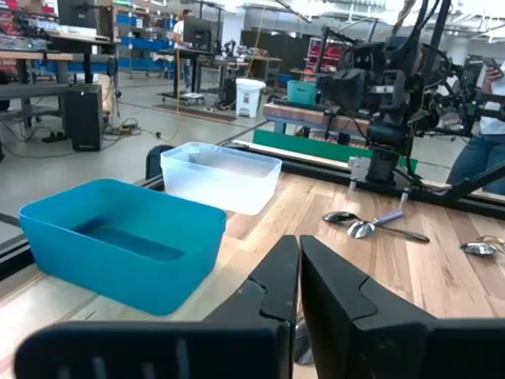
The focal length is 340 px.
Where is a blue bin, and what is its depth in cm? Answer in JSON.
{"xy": [132, 254], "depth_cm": 30.2}
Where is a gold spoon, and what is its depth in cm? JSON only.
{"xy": [493, 240], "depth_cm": 58.0}
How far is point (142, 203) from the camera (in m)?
0.44
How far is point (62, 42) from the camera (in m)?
3.28
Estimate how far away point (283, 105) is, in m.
1.84
